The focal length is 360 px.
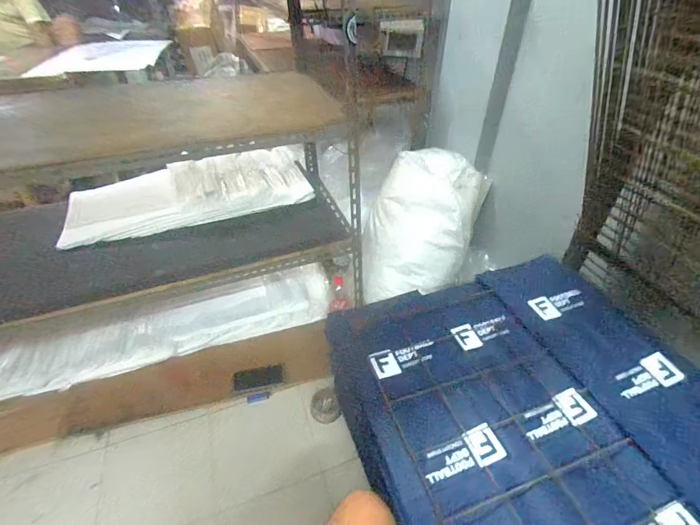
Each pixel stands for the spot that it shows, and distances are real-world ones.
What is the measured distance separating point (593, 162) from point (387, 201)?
0.637m

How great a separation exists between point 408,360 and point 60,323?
1.029 m

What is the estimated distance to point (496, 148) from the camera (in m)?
1.379

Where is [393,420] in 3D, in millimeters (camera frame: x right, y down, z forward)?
(82, 298, 688)

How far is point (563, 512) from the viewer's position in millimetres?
574

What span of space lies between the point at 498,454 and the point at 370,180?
134.7 cm

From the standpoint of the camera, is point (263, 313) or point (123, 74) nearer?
point (263, 313)

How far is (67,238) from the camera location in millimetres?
1095

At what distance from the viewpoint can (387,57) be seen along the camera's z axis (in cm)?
145.8

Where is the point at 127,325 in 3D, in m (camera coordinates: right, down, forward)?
(-0.770, 0.219, 1.263)

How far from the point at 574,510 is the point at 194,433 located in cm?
109.9

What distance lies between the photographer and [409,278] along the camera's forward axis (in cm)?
127.3

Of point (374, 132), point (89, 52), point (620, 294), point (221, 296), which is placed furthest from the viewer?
point (89, 52)

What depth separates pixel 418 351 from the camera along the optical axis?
79.7 centimetres

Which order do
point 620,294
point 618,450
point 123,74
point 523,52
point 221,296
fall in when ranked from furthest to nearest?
point 123,74 → point 221,296 → point 523,52 → point 620,294 → point 618,450

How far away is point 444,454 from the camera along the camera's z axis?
0.638 meters

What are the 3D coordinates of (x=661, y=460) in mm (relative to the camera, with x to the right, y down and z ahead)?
(545, 346, 637)

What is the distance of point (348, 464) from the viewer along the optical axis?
3.716 feet

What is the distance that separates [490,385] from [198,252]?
93.2 centimetres

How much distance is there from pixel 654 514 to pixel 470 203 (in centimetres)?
92.6

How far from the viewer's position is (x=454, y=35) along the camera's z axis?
1441 millimetres

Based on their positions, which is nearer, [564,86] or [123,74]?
[564,86]

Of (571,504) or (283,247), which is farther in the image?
(283,247)
